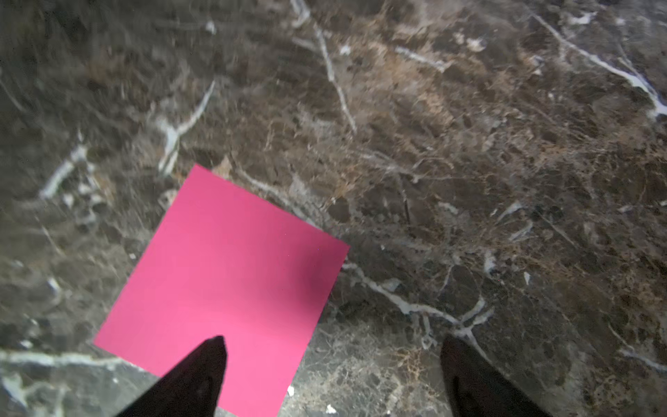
**Question:** The pink paper located at (235, 274) sits on which side of the fingers, left or right?
**Answer:** left

**Question:** Would a 47 millimeters advance of the TCP along its approach vector fall short of the pink paper located at (235, 274)?
**Answer:** yes

